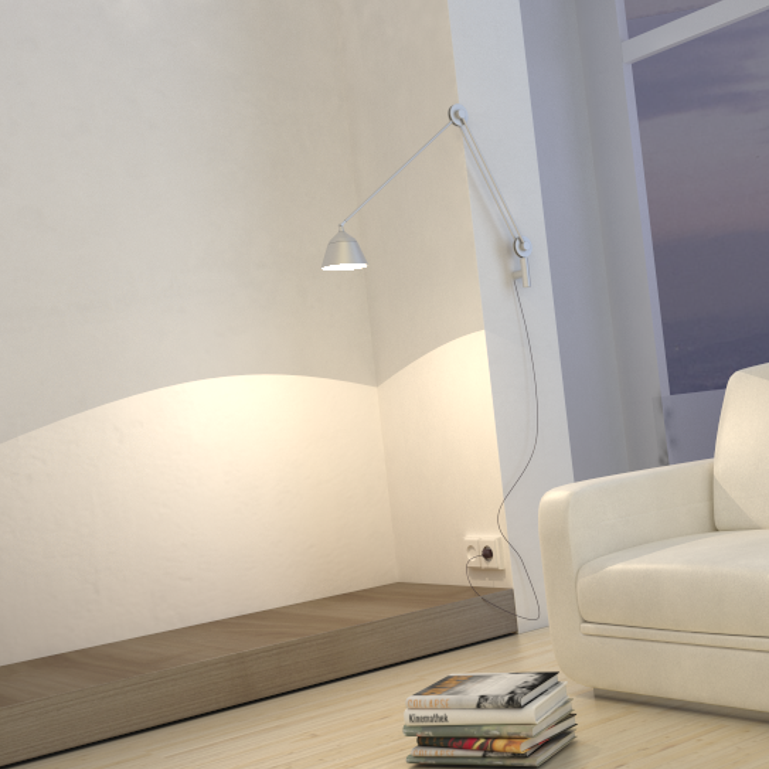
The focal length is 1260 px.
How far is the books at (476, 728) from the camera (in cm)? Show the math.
Endpoints: (405, 735), (572, 708)
Physical size ≈ 39.6 cm
Size in the image = √((572 - 405)² + (735 - 708)²) = 169 px
Distance = focal length · physical size / size in the image = 1260 · 39.6 / 169 = 295.2 cm
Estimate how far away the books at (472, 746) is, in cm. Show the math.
Endpoints: (415, 746), (544, 746)
Physical size ≈ 30.0 cm
Size in the image = 544 - 415 = 129 px
Distance = focal length · physical size / size in the image = 1260 · 30.0 / 129 = 293.0 cm
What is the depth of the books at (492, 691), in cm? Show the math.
Endpoints: (416, 692), (552, 688)
Physical size ≈ 31.9 cm
Size in the image = √((552 - 416)² + (692 - 688)²) = 136 px
Distance = focal length · physical size / size in the image = 1260 · 31.9 / 136 = 295.5 cm
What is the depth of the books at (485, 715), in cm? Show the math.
Endpoints: (404, 722), (568, 694)
Physical size ≈ 38.8 cm
Size in the image = √((568 - 404)² + (722 - 694)²) = 166 px
Distance = focal length · physical size / size in the image = 1260 · 38.8 / 166 = 294.5 cm
